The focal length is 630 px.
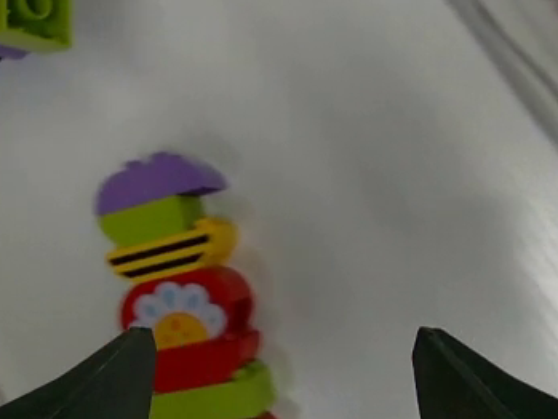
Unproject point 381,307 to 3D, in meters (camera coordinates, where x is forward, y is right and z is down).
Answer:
(0.311, 0.051, 0.049)

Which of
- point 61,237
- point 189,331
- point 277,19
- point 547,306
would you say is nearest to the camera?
point 547,306

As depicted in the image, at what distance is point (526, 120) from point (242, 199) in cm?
14.5

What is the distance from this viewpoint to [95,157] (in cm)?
36.1

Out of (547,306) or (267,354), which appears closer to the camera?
(547,306)

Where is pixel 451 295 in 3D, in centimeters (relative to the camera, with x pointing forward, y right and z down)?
(30.0, 8.4, 4.2)

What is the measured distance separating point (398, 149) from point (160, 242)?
0.126 metres

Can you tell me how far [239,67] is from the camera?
0.337m

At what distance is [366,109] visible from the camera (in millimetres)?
315

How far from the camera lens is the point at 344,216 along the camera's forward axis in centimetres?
31.7

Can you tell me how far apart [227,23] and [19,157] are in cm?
14.8

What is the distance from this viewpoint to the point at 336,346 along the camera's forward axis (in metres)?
0.317

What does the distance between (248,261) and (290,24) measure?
4.87 inches

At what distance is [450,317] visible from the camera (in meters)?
0.300

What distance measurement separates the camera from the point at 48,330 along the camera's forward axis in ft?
1.208

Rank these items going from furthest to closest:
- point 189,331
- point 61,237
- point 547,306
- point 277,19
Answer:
point 61,237 → point 277,19 → point 189,331 → point 547,306

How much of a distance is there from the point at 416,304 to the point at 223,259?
101 millimetres

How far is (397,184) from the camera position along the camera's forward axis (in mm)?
310

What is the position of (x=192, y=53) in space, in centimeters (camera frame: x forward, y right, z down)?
(34.5, -4.6, -8.3)

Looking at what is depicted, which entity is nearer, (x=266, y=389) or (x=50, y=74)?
(x=266, y=389)

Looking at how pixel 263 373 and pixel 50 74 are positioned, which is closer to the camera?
pixel 263 373

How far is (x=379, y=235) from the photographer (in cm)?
31.2

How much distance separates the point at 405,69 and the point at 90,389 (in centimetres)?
24.7
